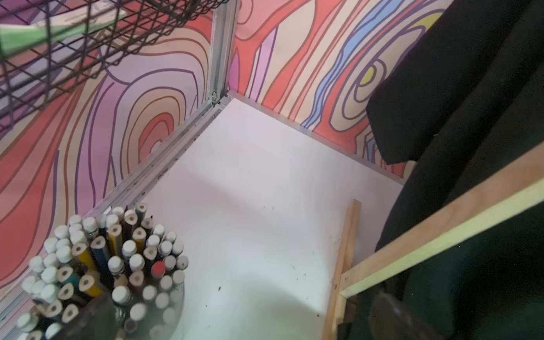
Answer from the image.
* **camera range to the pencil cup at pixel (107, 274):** 133 mm
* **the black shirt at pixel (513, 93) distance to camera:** 223 mm
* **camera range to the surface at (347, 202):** 464 mm
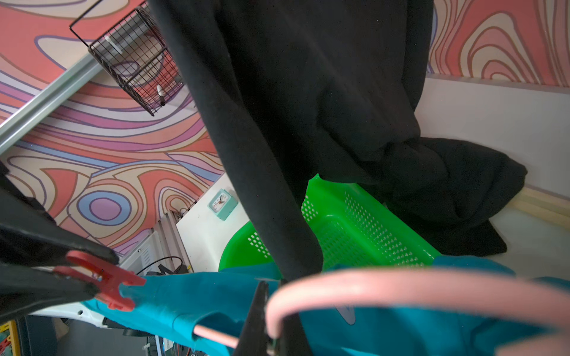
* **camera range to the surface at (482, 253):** 274 mm
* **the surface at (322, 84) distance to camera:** 125 mm
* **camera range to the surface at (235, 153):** 89 mm
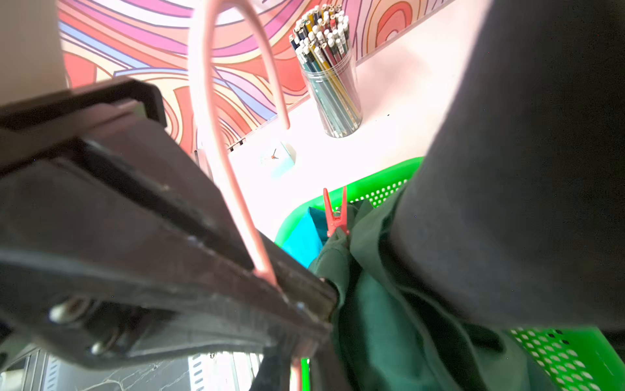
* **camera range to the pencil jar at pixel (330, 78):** 333 mm
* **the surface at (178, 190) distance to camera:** 58 mm
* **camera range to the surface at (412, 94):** 427 mm
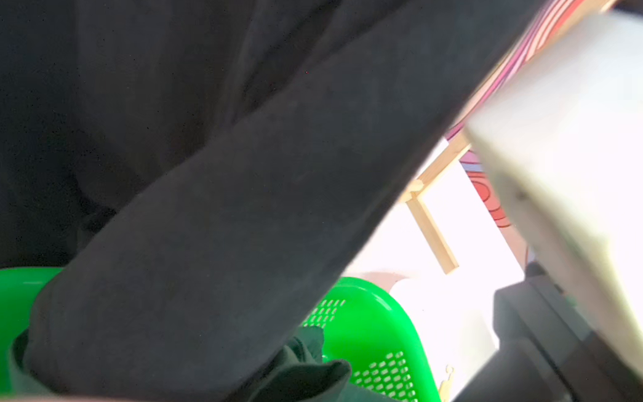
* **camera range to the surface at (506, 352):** 108 mm
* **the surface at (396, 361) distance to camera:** 397 mm
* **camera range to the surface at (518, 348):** 107 mm
